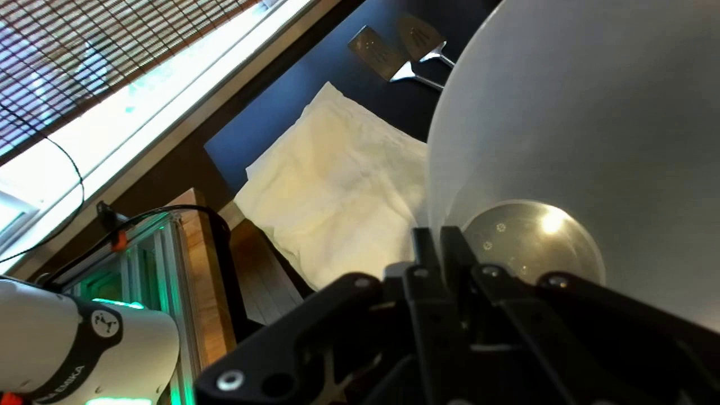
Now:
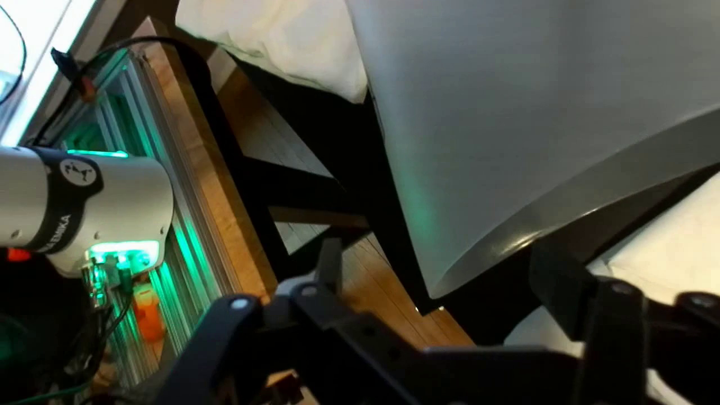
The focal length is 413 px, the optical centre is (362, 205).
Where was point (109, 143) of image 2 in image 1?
[126, 292]
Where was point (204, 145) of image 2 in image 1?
[217, 307]
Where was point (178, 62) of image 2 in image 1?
[208, 228]
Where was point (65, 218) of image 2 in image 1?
[78, 369]
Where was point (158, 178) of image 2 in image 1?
[169, 334]
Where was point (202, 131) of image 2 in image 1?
[218, 293]
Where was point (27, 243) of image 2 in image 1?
[31, 391]
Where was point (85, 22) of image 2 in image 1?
[118, 172]
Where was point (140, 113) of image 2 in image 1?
[165, 270]
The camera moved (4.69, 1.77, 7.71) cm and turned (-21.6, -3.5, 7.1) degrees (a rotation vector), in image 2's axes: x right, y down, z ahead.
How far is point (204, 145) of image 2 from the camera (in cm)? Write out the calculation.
Match in image 1: (217, 307)
Lens distortion: small
Corrected for the turn = (217, 307) rotated by (21.6, 3.5, -7.1) degrees = (252, 164)
Shift in x = 252 - 204 = 48 px
Pixels from centre = 252 - 362 = -110 px
Depth = (focal length * move right - pixels from centre * move ahead) / shift = (413 * 4.69 - (-110) * 7.71) / 48 = (1936.97 - (-848.1)) / 48 = 2785.07 / 48 = 58.0 cm
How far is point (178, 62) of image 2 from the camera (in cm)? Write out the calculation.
Match in image 1: (208, 228)
Lens distortion: small
Corrected for the turn = (208, 228) rotated by (21.6, 3.5, -7.1) degrees = (225, 87)
Shift in x = 225 - 178 = 47 px
Pixels from centre = 225 - 362 = -137 px
Depth = (focal length * move right - pixels from centre * move ahead) / shift = (413 * 4.69 - (-137) * 7.71) / 47 = (1936.97 - (-1056.27)) / 47 = 2993.24 / 47 = 63.7 cm
